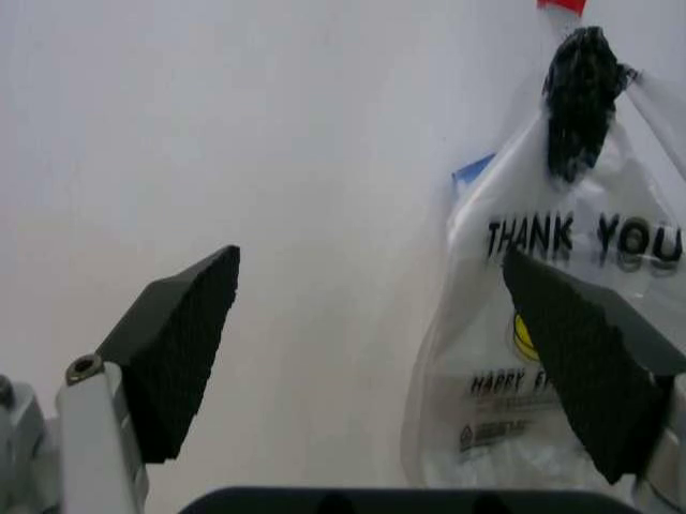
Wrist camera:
Give me the depth of point 261,43.
A. 35.7 in
B. 7.6 in
C. 16.4 in
C
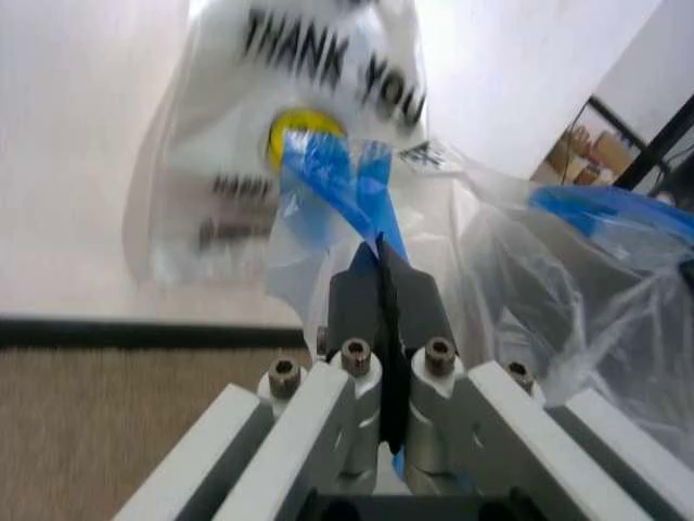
Give me the depth of point 114,386.
A. 21.0 in
B. 59.4 in
C. 12.5 in
D. 35.4 in
A
